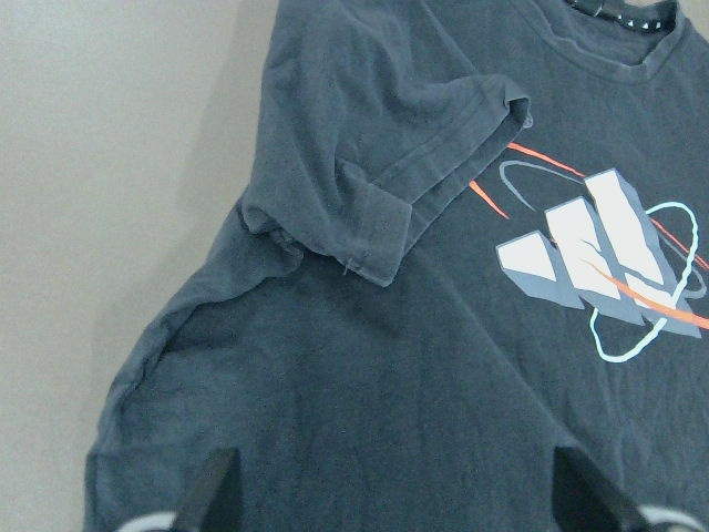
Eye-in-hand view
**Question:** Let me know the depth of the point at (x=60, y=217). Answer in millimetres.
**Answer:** 219mm

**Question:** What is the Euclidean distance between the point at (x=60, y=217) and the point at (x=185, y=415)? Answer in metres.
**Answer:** 0.100m

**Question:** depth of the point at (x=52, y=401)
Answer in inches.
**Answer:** 7.8in

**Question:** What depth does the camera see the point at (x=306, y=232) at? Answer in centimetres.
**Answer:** 23.3cm

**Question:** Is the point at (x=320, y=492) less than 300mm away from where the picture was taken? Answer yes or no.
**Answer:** yes

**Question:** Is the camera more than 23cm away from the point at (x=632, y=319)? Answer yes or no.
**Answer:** yes

